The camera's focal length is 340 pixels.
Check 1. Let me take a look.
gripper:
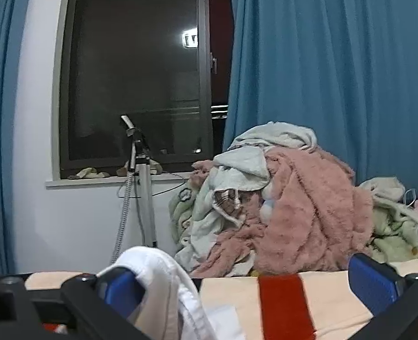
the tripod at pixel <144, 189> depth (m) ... 1.51
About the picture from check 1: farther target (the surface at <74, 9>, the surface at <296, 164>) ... surface at <74, 9>
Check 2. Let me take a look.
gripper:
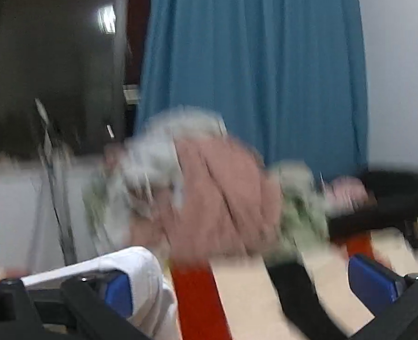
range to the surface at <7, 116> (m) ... 1.74
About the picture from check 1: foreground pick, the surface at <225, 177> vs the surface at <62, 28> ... surface at <225, 177>
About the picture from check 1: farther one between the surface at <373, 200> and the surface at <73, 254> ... surface at <73, 254>
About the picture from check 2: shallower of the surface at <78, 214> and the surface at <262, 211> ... surface at <262, 211>
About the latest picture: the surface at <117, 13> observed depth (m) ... 1.86
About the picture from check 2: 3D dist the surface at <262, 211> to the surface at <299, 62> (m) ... 1.06
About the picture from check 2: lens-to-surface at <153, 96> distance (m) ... 1.74
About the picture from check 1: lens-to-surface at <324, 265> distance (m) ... 1.14
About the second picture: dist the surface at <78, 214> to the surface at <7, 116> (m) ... 0.74
